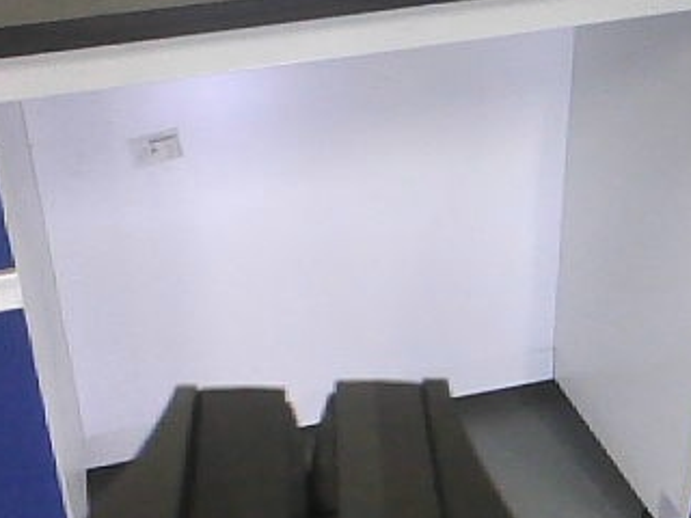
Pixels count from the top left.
Estimate the distance from the camera to point (180,501). Tell me briefly.

Looking through the camera, point (180,501) is about 9.4 centimeters away.

Tell me how far into the scene point (508,251) sits, measured from the camera. Answer in a sentence.

From where the picture was taken, point (508,251) is about 145.1 centimeters away.

Is point (422,59) less than 60 centimeters out from the lens? Reply YES or NO.

NO

